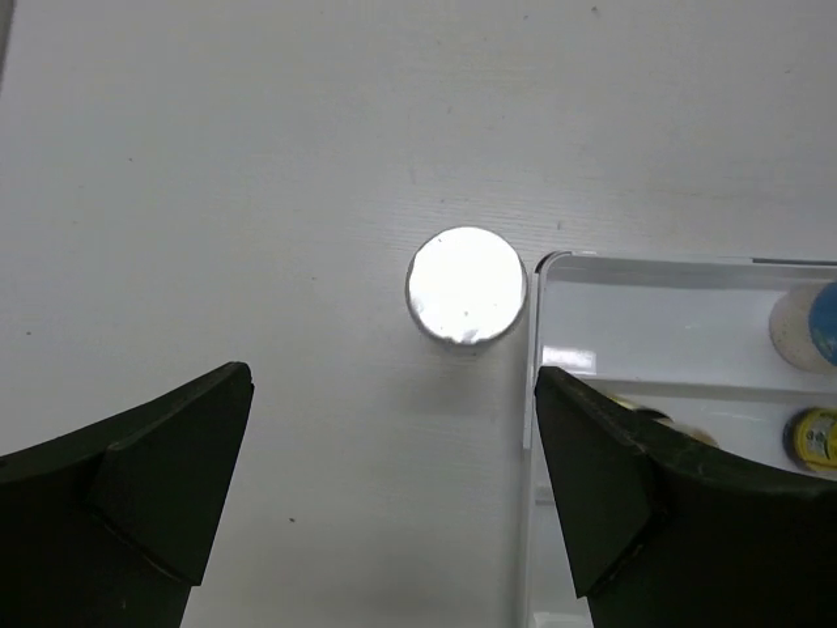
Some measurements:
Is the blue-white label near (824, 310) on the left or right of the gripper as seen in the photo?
right

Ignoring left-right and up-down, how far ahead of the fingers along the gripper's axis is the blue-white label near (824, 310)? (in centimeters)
12.0 centimeters

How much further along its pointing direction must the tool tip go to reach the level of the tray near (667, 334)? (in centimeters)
14.4 centimeters

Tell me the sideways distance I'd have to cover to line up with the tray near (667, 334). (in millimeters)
191 millimeters to the right

